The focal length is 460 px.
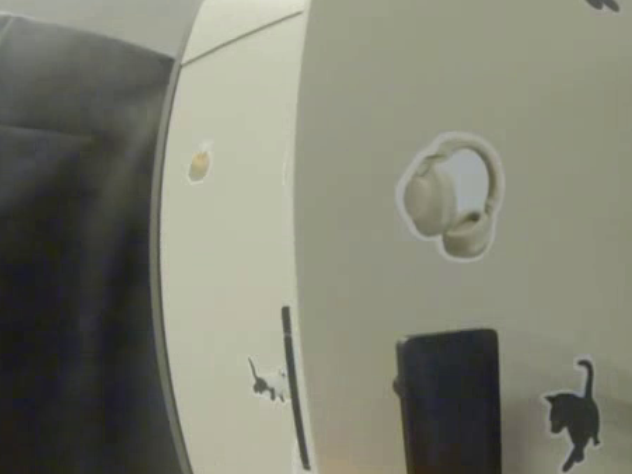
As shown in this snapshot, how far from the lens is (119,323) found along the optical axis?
920mm

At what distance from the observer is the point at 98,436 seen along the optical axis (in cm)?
84.7

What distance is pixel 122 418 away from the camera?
88.6cm

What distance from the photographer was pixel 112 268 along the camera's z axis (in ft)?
2.993

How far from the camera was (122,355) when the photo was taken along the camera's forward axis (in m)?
0.913

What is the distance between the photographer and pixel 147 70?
3.133 feet

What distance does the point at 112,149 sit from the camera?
0.895 metres
